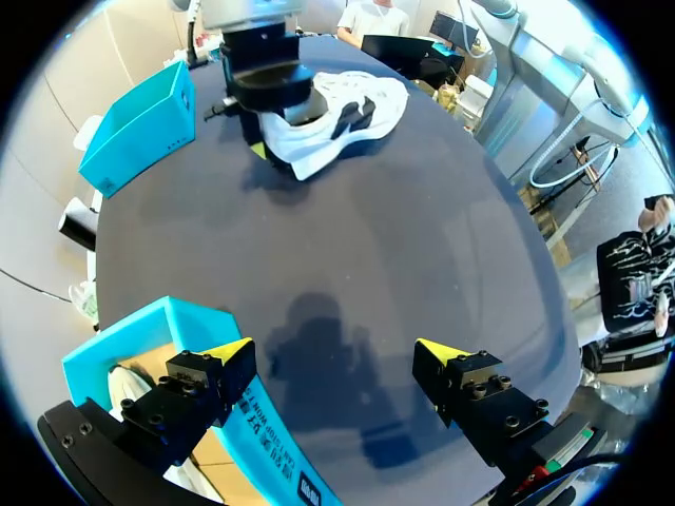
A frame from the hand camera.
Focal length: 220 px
In this image, the depth of the point at (438, 159) is roughly 39.5 cm.
In this image, the depth of the point at (455, 396) is roughly 6.0 cm.
In this image, the depth of the point at (196, 342) is roughly 15.8 cm.
In this image, the depth of the point at (412, 110) is roughly 45.2 cm.
In this image, the depth of the point at (490, 267) is roughly 32.5 cm.
In this image, the depth of the point at (494, 171) is roughly 40.6 cm.
The camera sees the point at (435, 181) at a depth of 37.3 cm.
A string stretched from the point at (196, 342) to the point at (438, 159) would measure 49.4 cm.
